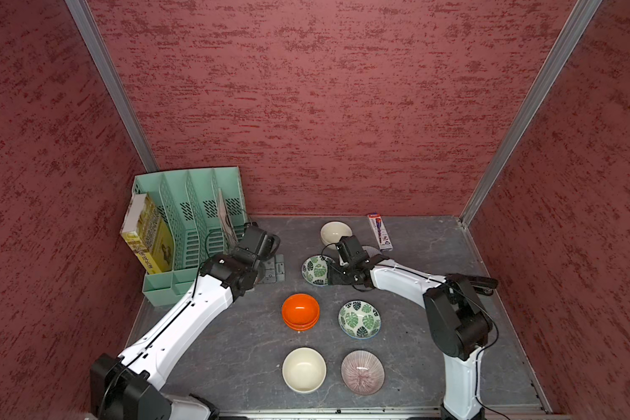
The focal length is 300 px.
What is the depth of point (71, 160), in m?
0.723
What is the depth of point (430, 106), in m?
0.919
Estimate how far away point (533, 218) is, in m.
0.909
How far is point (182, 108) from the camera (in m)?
0.923
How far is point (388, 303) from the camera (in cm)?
99.1
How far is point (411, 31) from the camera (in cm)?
76.6
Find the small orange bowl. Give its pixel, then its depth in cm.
(300, 311), 92.4 cm
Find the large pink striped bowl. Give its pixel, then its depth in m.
(362, 371), 0.839 m
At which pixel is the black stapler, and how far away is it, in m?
(480, 284), 0.998 m
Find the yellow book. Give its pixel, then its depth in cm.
(144, 228), 86.9 cm
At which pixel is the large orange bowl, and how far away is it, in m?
(297, 318), 0.908 m
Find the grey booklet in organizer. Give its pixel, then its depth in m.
(228, 228), 1.052 m
